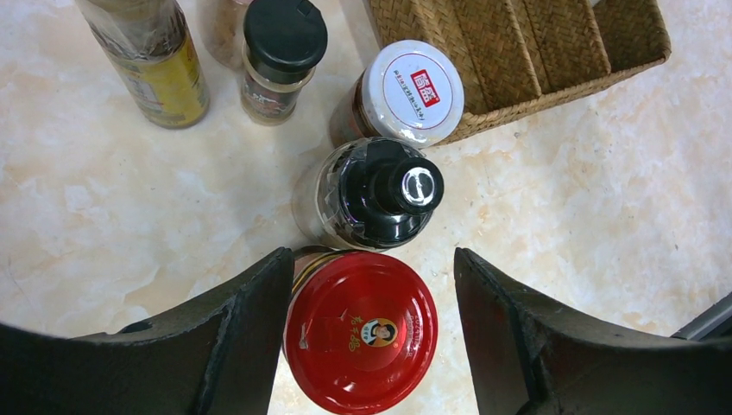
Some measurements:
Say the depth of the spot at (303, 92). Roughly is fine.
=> Approximately 29 centimetres
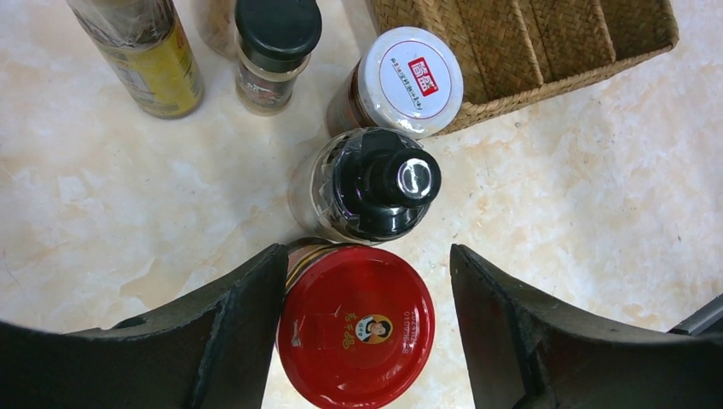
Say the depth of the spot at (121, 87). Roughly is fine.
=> Approximately 24 centimetres
